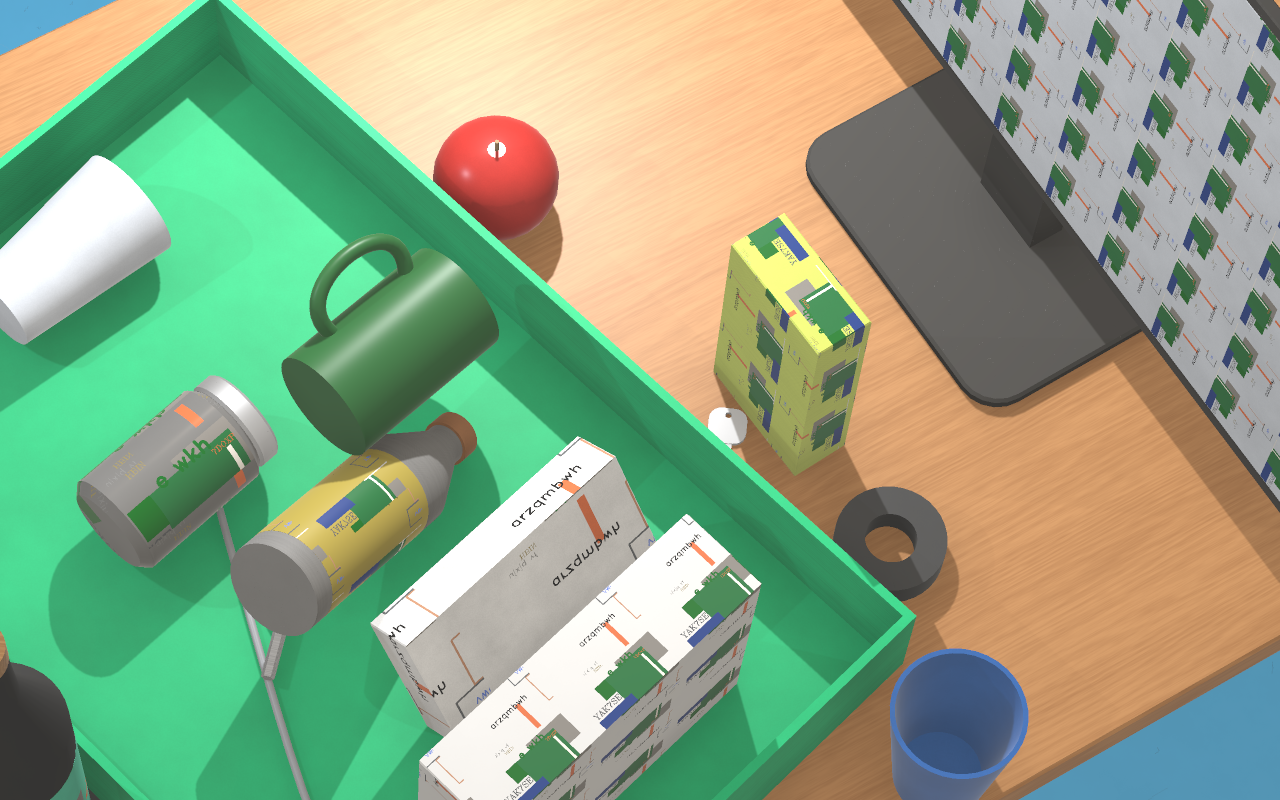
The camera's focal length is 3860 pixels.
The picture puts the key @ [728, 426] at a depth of 2.39m.
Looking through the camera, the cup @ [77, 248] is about 2.35m away.
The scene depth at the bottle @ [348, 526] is 2.24m.
